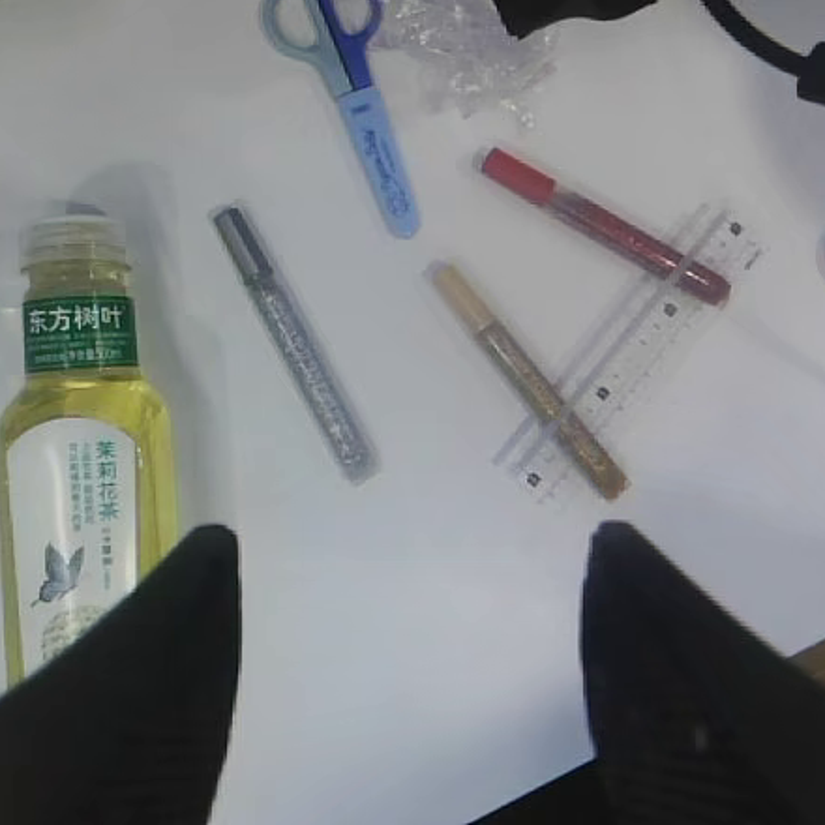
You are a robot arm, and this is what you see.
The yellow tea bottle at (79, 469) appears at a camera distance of 330 mm.
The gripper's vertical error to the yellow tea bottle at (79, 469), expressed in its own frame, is 87 mm down.
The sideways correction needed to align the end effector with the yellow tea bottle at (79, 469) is 117 mm left.
